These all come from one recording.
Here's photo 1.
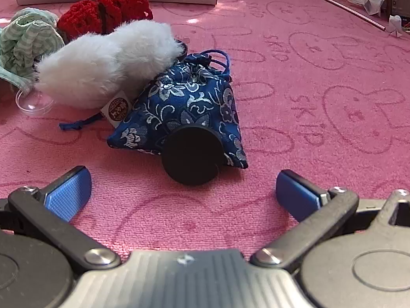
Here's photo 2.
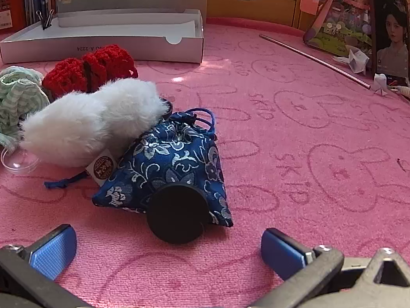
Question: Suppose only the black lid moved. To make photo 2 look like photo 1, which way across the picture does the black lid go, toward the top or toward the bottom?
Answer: Toward the top.

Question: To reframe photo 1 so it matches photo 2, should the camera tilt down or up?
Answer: Up.

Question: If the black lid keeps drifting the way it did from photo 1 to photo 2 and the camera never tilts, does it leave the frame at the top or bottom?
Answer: Bottom.

